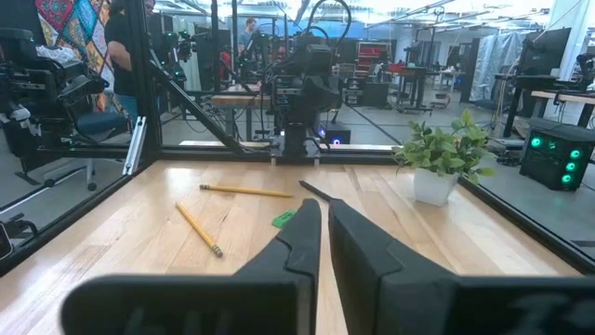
the pencil @ <191, 220> distance (gripper tips) (inches) = 16
